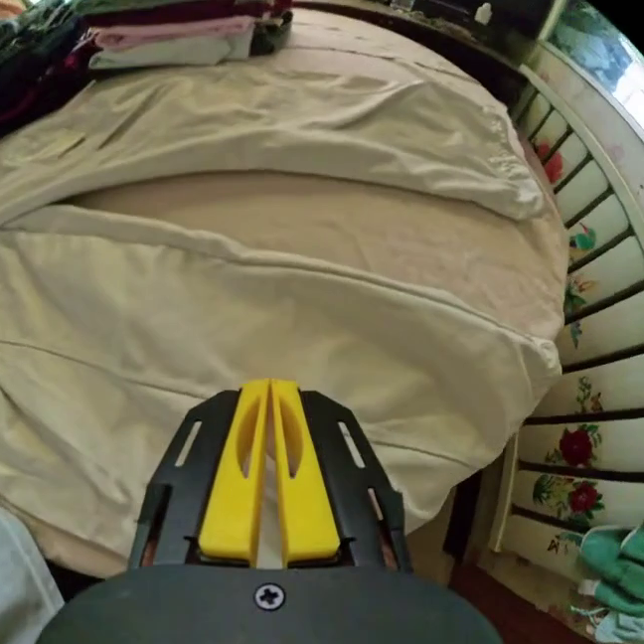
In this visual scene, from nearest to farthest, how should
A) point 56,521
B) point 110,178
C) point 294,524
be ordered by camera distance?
point 294,524, point 56,521, point 110,178

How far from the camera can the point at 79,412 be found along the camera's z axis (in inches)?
6.04

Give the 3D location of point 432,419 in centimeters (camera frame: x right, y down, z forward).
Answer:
(9.0, 7.2, 20.4)

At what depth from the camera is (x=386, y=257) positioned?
9.55 inches

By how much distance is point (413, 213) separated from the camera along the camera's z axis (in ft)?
0.876

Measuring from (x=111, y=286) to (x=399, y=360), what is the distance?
0.237m

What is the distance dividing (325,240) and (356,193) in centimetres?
6.8

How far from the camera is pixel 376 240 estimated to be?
24.8 cm

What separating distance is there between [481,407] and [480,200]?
0.226 meters

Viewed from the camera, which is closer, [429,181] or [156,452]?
[156,452]

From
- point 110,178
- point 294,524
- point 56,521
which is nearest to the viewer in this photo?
point 294,524

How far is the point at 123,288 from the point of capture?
18.9 cm

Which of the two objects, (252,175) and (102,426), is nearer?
(102,426)

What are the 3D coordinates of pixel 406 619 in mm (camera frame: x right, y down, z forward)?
(20, 52, 31)

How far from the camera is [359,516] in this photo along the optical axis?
0.193 ft

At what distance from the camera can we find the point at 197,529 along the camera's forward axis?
4.8cm

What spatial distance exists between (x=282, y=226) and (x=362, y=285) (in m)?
0.092

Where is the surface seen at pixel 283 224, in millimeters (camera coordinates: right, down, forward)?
(-31, -87, 241)

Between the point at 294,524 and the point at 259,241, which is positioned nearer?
the point at 294,524

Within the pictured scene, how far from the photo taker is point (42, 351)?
164 millimetres

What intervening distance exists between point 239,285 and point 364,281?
0.092 m

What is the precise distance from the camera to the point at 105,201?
230 millimetres

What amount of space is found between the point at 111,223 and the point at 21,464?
238 mm
